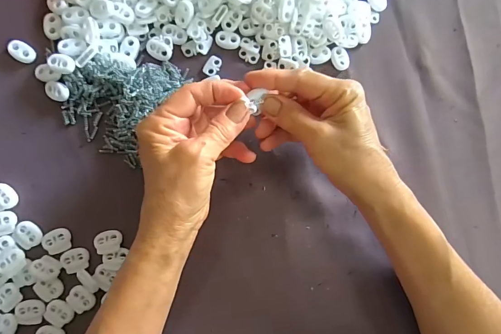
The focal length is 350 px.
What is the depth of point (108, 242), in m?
0.285
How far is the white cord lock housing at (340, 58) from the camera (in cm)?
32.5
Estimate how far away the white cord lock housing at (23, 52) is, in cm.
29.3
